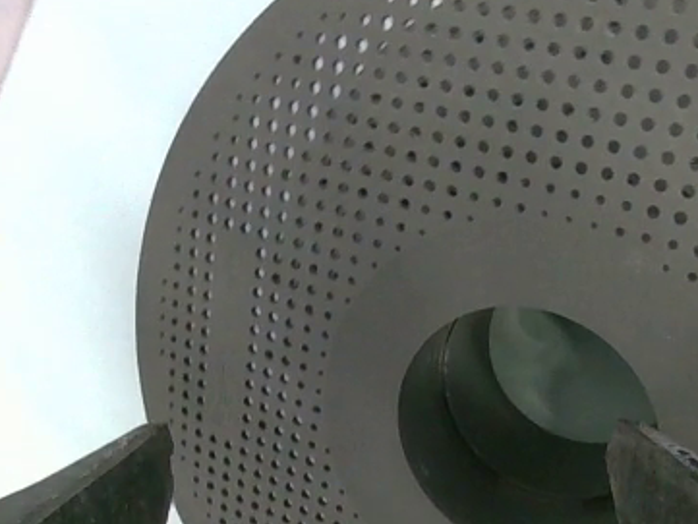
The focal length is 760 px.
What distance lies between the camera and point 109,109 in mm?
271

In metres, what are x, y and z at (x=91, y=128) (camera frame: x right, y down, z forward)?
(-0.089, -0.046, 0.277)

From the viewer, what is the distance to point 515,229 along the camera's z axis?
165 mm

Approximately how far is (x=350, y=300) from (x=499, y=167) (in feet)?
0.162

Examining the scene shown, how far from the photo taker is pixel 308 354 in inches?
7.69

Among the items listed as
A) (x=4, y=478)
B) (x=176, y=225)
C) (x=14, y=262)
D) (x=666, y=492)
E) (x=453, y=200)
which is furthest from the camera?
(x=4, y=478)

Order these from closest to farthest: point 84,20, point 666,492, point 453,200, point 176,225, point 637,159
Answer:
point 666,492
point 637,159
point 453,200
point 176,225
point 84,20

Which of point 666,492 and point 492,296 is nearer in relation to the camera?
point 666,492

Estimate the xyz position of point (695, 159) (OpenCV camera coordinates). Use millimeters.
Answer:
(68, -20, 147)

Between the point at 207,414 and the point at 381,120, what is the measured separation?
96 mm

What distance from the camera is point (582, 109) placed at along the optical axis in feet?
0.515

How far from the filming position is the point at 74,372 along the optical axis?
0.307 m

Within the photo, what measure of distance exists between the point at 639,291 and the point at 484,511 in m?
0.070

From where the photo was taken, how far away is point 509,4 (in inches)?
6.46

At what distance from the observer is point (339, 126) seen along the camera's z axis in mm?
186

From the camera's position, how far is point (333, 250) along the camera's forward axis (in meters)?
0.190

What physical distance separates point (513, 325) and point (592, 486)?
4.9 centimetres

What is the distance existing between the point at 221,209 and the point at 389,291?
5.3 cm

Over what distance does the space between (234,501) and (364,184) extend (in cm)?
9.7

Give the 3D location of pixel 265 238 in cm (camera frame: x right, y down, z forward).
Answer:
(-2.1, -0.6, 19.9)

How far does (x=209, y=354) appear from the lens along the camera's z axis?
21.2cm

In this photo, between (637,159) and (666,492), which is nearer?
(666,492)

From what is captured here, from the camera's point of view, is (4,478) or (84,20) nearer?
(84,20)
